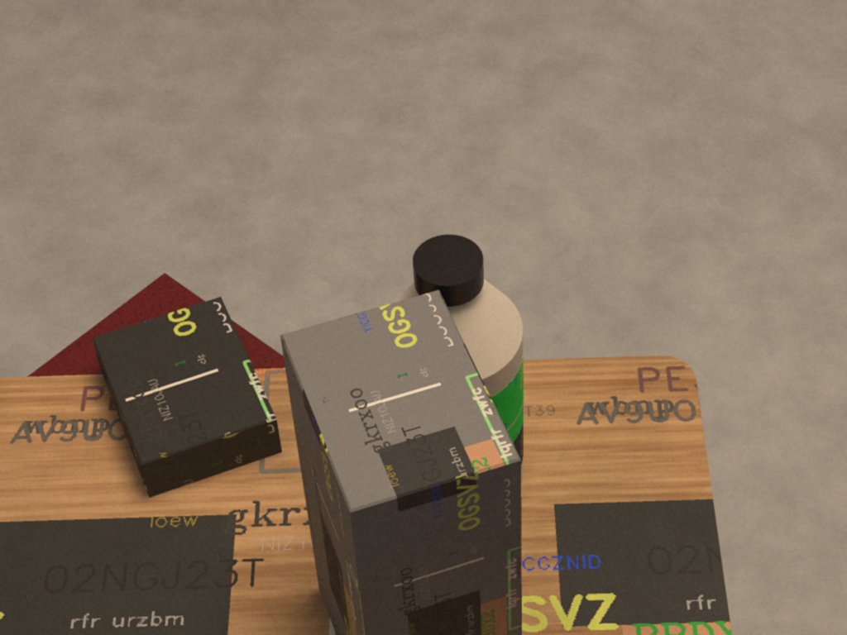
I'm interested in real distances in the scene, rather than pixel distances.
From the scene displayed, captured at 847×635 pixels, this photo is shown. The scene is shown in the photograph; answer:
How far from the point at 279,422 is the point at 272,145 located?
1223 millimetres

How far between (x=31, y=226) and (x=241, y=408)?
1209mm

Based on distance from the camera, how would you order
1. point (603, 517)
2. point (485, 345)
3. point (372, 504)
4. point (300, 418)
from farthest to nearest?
point (603, 517) > point (485, 345) > point (300, 418) > point (372, 504)

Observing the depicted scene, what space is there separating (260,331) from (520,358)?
1125 millimetres

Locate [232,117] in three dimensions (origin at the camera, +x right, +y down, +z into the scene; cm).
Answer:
(-22.1, -23.2, 213.8)

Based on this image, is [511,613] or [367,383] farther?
[511,613]

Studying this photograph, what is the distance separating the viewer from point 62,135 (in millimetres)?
2131

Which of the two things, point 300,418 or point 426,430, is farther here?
point 300,418

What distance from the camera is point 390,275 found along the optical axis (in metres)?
1.961

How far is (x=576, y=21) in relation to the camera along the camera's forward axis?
2.227 m

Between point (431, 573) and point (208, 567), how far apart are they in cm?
18.7

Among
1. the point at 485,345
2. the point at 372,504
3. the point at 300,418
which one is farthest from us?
the point at 485,345

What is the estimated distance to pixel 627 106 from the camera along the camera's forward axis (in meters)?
2.123

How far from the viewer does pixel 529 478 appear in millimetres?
882

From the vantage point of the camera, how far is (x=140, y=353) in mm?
909

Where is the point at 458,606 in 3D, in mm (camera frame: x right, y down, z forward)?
(14, 114, 724)

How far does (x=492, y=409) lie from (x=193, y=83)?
1.559m

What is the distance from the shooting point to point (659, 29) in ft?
7.254

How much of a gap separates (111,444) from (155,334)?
59 mm

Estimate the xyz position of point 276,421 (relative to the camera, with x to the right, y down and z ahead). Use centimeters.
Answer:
(-7.0, 5.0, 88.0)

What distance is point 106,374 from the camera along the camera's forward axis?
0.902 m

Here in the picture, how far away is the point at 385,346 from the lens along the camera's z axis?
0.706 meters

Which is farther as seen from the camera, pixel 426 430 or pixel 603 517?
pixel 603 517
